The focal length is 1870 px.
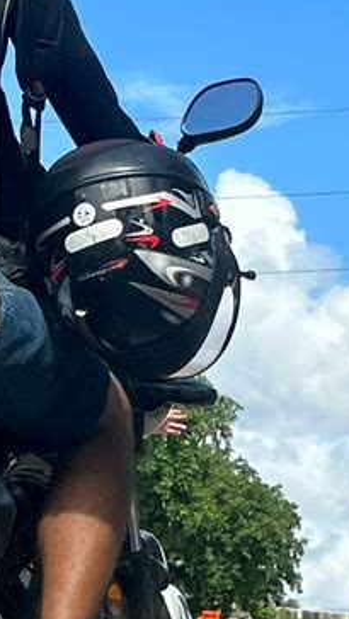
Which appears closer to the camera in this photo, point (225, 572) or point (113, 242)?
point (113, 242)

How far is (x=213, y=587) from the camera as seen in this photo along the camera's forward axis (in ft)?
192

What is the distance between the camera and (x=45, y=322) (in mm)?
3495

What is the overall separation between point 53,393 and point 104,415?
226 millimetres

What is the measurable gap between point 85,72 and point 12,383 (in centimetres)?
72

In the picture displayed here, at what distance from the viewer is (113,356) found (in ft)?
11.8

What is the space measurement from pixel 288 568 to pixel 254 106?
57.2 m

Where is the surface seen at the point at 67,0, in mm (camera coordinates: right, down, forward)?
(-209, -602, 3651)

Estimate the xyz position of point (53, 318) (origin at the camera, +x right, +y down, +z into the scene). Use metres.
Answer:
(-0.23, 0.02, 3.53)

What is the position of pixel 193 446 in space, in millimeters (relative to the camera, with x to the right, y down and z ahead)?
(618, 4505, 61550)

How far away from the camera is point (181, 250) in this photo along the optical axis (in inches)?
140

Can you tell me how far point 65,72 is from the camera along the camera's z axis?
3.74 metres

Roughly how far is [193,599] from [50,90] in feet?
180

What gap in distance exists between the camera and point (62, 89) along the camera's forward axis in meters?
3.78

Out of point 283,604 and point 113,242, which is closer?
point 113,242

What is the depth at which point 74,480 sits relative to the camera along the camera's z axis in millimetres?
3688

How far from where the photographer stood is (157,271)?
138 inches

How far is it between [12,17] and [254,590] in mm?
56600

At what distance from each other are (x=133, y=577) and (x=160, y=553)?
0.13 meters

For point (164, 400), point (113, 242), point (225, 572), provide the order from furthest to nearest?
point (225, 572) → point (164, 400) → point (113, 242)

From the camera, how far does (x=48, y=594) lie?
3.60 metres

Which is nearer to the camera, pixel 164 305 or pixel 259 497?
pixel 164 305

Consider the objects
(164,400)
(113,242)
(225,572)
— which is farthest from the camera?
(225,572)
